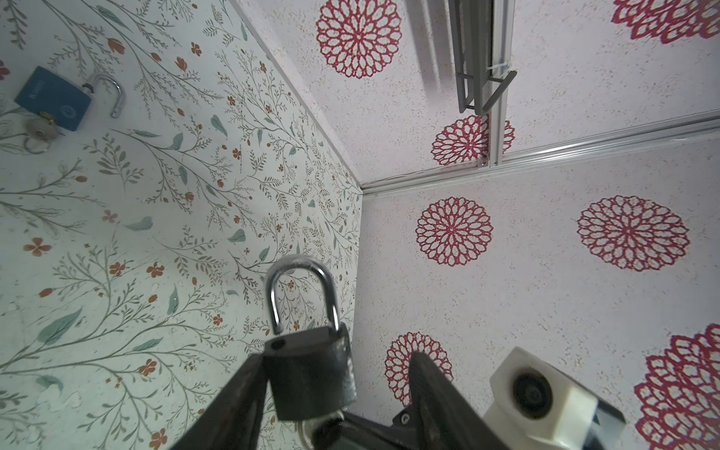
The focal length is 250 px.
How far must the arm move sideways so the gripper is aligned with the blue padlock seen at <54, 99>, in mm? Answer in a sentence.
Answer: The horizontal offset in the image from the tool tip to the blue padlock seen at <54, 99> is 246 millimetres left.
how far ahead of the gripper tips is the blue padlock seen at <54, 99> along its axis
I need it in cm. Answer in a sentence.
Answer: Along the gripper's pointing direction, the blue padlock seen at <54, 99> lies ahead of the fingertips by 18.4 centimetres.
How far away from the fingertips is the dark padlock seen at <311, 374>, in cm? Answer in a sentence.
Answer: The dark padlock seen at <311, 374> lies roughly 1.1 centimetres from the fingertips.
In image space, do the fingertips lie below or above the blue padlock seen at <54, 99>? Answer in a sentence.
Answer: The fingertips appear below the blue padlock seen at <54, 99> in the picture.
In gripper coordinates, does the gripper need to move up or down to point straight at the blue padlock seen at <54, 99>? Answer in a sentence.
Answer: For pointing at the blue padlock seen at <54, 99>, the required vertical shift in the gripper's frame is up.
